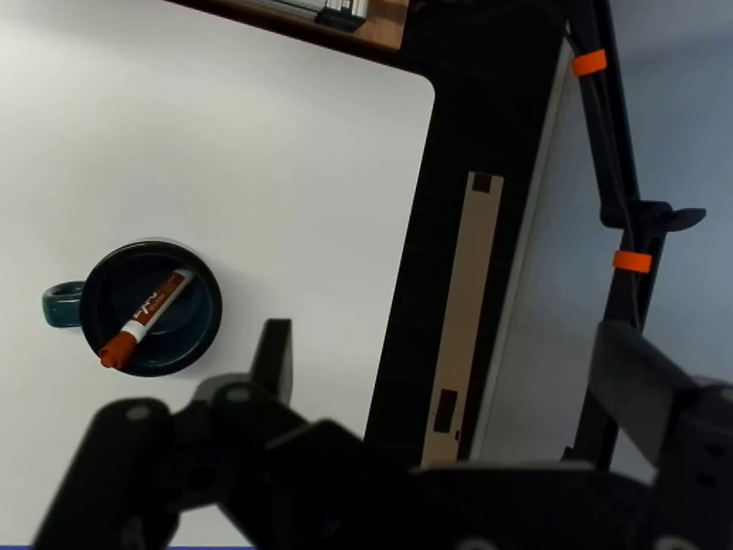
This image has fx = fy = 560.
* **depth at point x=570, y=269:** 52.7 inches
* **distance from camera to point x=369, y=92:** 21.1 inches
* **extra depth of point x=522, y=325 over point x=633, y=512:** 54.6 inches
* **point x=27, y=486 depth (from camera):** 19.4 inches
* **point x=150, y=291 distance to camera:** 18.8 inches
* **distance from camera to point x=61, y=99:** 17.7 inches
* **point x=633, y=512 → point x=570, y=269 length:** 52.4 inches
